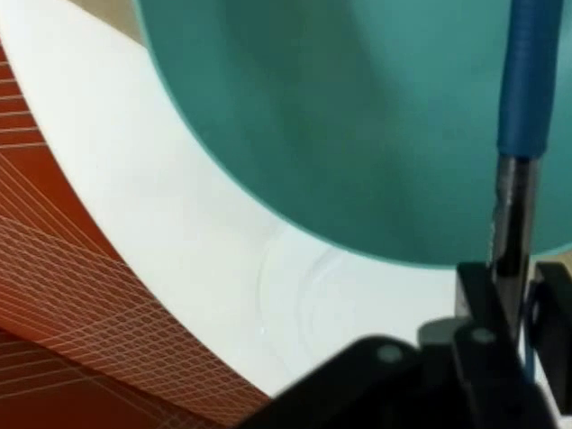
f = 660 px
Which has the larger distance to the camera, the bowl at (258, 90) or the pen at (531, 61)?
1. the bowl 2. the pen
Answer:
1
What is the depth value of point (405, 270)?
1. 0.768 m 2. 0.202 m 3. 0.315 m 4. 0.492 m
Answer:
3
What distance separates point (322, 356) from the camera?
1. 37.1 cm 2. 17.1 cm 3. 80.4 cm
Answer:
1
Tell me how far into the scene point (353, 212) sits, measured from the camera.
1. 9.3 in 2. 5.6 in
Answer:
1
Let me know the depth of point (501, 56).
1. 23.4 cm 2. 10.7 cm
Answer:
1
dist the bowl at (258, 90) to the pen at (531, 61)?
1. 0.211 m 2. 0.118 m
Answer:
2
